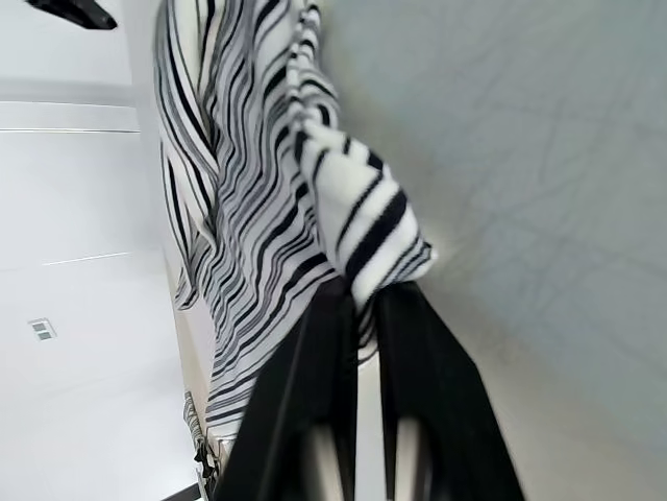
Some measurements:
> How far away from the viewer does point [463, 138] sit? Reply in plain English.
Point [463, 138] sits 74 millimetres from the camera.
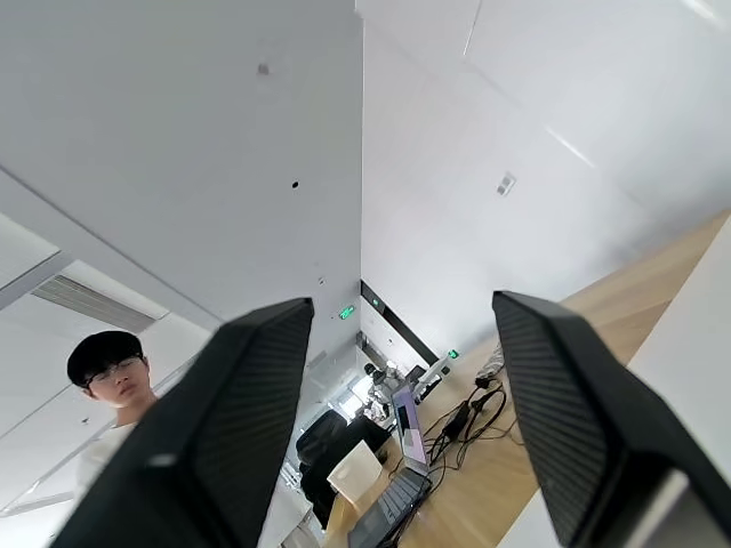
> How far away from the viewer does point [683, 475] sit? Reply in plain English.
Point [683, 475] sits 46 millimetres from the camera.
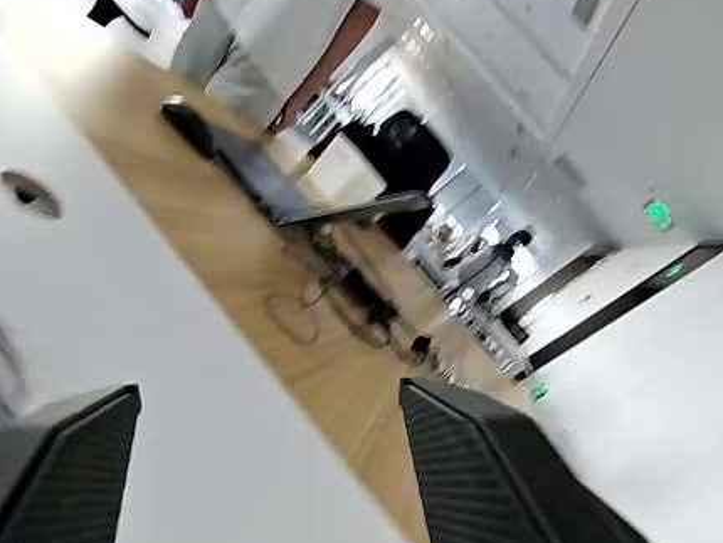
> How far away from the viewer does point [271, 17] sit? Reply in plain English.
Point [271, 17] sits 1106 millimetres from the camera.
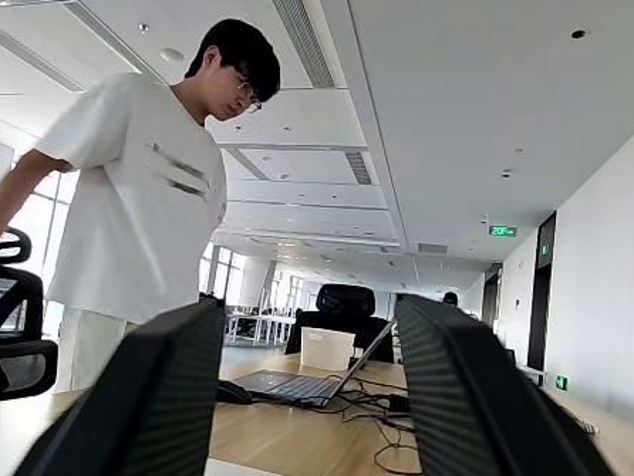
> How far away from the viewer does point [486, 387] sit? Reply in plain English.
Point [486, 387] sits 64 millimetres from the camera.
